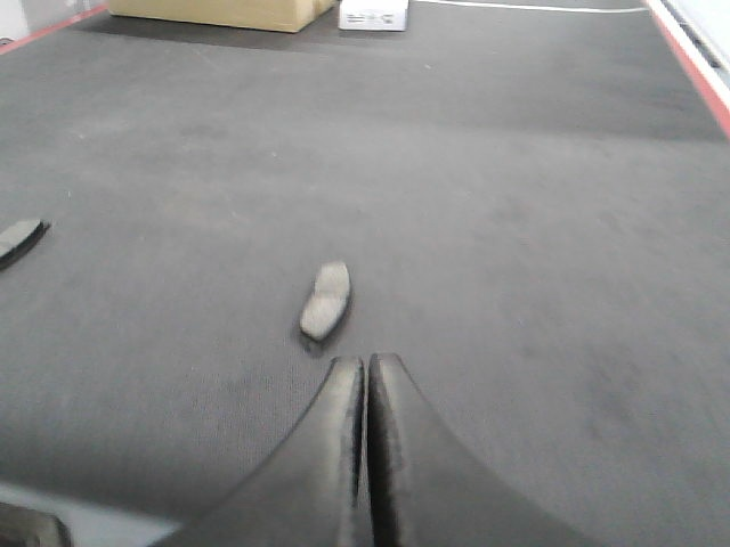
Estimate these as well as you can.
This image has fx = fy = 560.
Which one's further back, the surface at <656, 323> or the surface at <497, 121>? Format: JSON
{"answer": "surface at <497, 121>"}
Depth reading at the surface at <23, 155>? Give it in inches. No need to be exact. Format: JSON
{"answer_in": 30}
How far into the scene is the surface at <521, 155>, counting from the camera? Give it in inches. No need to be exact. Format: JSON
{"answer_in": 30}
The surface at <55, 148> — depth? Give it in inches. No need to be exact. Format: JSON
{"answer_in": 30}
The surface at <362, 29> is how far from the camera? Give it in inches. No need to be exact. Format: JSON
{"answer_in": 48}
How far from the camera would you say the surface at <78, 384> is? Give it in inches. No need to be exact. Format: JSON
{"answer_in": 18}
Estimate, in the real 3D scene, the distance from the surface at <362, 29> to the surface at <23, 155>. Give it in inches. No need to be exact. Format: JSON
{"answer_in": 29}
